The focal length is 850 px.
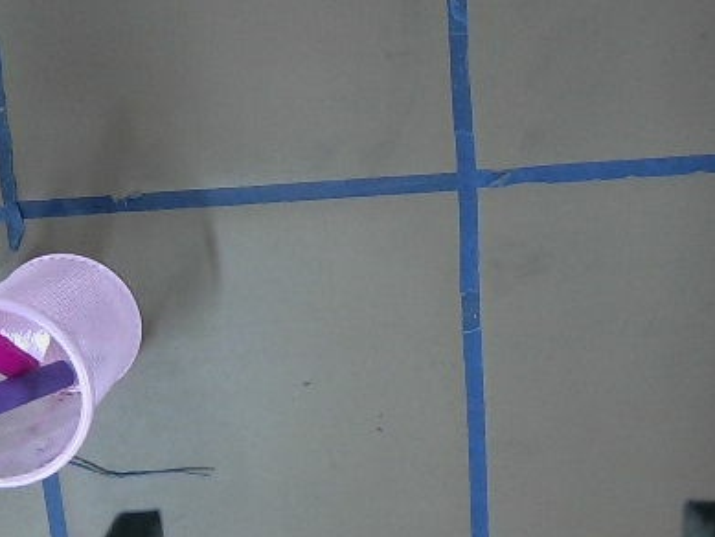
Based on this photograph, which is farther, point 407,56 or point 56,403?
point 56,403

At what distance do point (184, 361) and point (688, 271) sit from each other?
28.0 centimetres

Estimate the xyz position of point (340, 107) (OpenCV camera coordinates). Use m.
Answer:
(-0.009, -0.084, 0.439)

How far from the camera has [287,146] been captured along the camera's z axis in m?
0.445

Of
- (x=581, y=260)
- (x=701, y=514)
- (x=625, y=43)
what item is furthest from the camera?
(x=581, y=260)

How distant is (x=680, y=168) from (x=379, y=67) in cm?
16.7

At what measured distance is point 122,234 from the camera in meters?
0.460

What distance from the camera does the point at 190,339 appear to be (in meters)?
0.475

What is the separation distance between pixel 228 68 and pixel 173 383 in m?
0.178

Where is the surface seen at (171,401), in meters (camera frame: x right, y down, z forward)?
(-0.104, 0.075, 0.485)

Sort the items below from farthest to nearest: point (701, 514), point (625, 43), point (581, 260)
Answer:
point (581, 260) > point (625, 43) > point (701, 514)

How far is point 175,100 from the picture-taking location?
440 mm

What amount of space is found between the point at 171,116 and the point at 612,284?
25.3 cm

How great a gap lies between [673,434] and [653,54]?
8.35 inches

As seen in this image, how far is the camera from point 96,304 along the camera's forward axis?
1.403ft

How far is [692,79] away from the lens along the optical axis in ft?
1.417

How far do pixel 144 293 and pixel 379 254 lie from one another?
0.131m

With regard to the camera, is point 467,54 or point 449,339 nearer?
point 467,54

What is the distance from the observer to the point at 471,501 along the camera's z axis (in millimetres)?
497

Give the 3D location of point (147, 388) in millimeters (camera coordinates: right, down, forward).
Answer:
(-118, 67, 483)

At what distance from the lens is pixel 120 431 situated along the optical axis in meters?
0.491

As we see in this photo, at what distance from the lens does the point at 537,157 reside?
44.4 centimetres

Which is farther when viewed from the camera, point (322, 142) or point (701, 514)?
point (322, 142)
